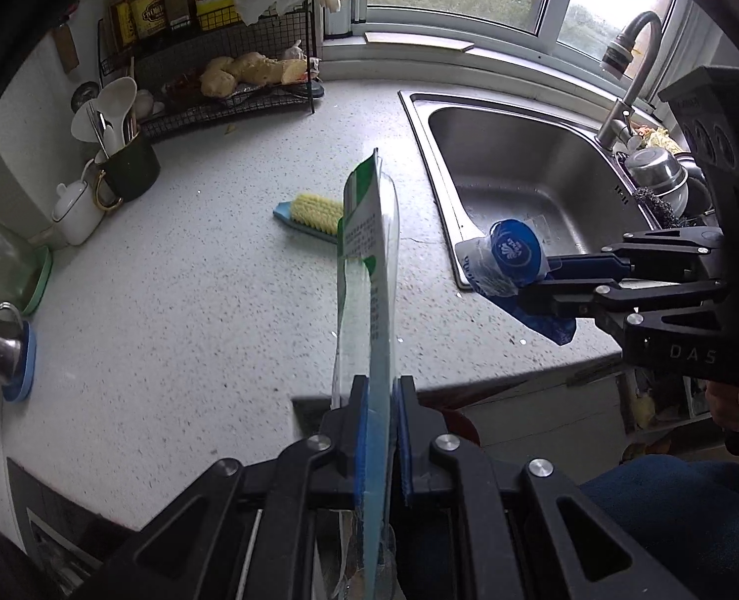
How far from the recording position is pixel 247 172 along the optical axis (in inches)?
13.52

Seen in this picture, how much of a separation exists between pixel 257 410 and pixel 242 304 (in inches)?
3.84

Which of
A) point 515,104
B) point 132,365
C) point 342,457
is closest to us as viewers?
point 342,457

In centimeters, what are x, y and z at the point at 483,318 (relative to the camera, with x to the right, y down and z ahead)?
(10.4, 1.7, 26.1)

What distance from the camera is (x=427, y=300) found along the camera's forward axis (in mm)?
268

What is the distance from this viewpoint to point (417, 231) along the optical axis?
302mm

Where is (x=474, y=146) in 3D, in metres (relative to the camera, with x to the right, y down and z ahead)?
(0.210, -0.311, 0.528)

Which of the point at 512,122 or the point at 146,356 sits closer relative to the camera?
the point at 146,356

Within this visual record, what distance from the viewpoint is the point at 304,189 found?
32.8 cm

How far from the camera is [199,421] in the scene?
21.3 cm

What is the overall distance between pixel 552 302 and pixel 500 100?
576mm

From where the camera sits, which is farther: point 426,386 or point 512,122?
point 512,122

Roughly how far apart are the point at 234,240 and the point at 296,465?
27.9 centimetres

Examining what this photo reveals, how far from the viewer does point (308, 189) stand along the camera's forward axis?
0.328 m

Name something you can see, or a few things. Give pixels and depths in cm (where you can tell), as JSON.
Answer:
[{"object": "faucet", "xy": [618, 54]}, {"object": "wrapper", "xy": [505, 260], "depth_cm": 13.0}]

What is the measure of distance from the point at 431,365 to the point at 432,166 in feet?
0.807

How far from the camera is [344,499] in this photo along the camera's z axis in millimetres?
62

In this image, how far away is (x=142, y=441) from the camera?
19.8 centimetres
